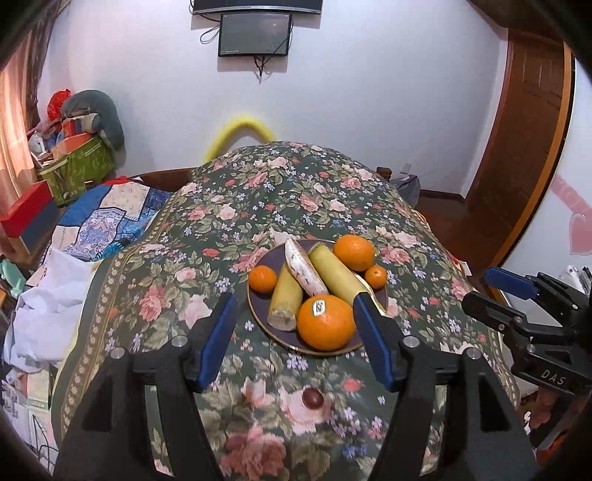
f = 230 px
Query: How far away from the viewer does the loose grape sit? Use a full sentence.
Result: The distance from the camera to the loose grape is 7.4 in.
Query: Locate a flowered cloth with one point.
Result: (296,192)
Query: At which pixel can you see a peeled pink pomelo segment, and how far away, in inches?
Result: I can't see the peeled pink pomelo segment here.
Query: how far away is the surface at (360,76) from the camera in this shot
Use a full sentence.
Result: The camera is separated from the surface at (360,76) by 45.3 in.
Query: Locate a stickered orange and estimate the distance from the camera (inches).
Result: (325,322), 8.7 in
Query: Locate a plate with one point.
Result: (258,314)
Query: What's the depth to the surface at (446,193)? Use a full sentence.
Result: The distance from the camera to the surface at (446,193) is 75.4 in.
